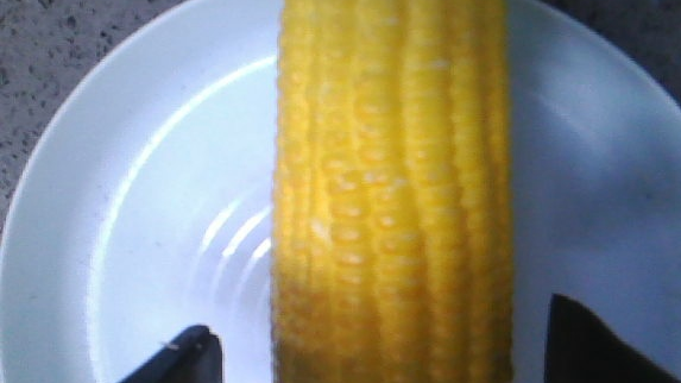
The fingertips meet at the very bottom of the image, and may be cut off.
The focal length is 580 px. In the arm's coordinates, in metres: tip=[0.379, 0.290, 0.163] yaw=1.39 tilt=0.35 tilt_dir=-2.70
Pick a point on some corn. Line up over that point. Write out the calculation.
Corn: pixel (392, 240)
Spot straight below the gripper: (391, 364)
Error right in the picture ~ 0.005 m
Error up in the picture ~ 0.028 m
Picture right, in the arm's axes = (cos(yaw), sin(yaw)) = (cos(1.39), sin(1.39)) = (0.180, 0.984)
Picture up, in the arm's axes = (-sin(yaw), cos(yaw)) = (-0.984, 0.180)
Move = error right * picture right + error up * picture up = 0.005 * (0.180, 0.984) + 0.028 * (-0.984, 0.180) = (-0.027, 0.010) m
Goal = tip + move = (0.379, 0.290) + (-0.027, 0.010) = (0.352, 0.300) m
Distance to move = sqrt((-0.027)**2 + 0.010**2) = 0.029 m
Already lined up (within 0.02 m)? 0.029 >= 0.02, so no
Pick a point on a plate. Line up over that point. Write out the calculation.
Plate: pixel (138, 226)
Spot straight below the gripper: (391, 364)
Error right in the picture ~ -0.075 m
Error up in the picture ~ 0.025 m
Picture right, in the arm's axes = (cos(yaw), sin(yaw)) = (cos(1.39), sin(1.39)) = (0.180, 0.984)
Picture up, in the arm's axes = (-sin(yaw), cos(yaw)) = (-0.984, 0.180)
Move = error right * picture right + error up * picture up = -0.075 * (0.180, 0.984) + 0.025 * (-0.984, 0.180) = (-0.038, -0.069) m
Goal = tip + move = (0.379, 0.290) + (-0.038, -0.069) = (0.341, 0.221) m
Distance to move = sqrt((-0.038)**2 + (-0.069)**2) = 0.079 m
Already lined up (within 0.02 m)? 0.079 >= 0.02, so no
